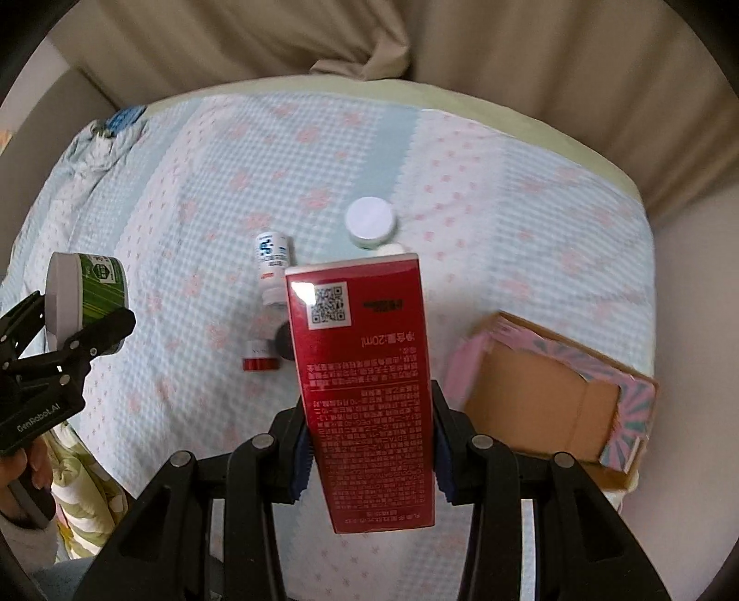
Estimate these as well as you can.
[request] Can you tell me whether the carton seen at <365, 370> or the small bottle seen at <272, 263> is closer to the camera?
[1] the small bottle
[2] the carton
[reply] [2] the carton
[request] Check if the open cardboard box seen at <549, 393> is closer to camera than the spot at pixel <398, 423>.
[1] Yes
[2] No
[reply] [2] No
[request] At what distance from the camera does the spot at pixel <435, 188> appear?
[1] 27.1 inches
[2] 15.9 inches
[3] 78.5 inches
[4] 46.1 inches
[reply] [2] 15.9 inches
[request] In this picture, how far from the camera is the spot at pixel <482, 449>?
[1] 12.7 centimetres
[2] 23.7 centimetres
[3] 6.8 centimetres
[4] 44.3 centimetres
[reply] [3] 6.8 centimetres
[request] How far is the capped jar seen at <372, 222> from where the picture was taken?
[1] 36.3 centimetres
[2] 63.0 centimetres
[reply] [1] 36.3 centimetres
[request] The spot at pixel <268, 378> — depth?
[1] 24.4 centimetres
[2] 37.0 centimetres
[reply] [2] 37.0 centimetres
